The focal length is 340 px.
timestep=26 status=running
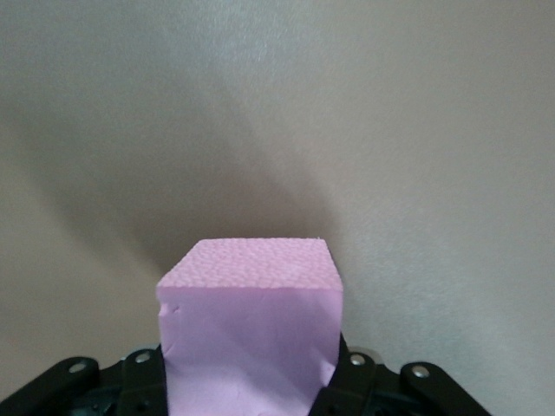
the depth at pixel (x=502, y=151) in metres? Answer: 0.167 metres.
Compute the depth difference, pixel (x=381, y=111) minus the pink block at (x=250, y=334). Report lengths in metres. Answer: 0.056 metres.
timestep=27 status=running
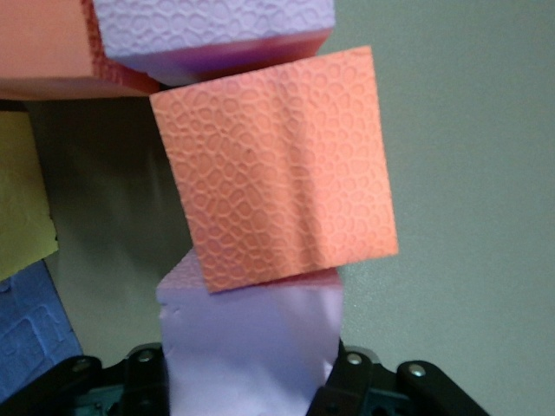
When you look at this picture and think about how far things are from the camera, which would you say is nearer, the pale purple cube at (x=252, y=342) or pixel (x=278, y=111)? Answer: Pixel (x=278, y=111).
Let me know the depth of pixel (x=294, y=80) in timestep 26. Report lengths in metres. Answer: 0.166 metres.
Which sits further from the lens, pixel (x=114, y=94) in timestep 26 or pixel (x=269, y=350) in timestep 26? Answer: Pixel (x=114, y=94) in timestep 26.
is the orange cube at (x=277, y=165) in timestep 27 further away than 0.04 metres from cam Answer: Yes.
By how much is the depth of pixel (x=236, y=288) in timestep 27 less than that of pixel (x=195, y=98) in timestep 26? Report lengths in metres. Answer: 0.067 metres.
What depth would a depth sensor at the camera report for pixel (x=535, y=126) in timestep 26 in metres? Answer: 0.164 metres.
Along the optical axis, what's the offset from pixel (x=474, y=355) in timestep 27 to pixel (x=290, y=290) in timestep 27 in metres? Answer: -0.079 metres.
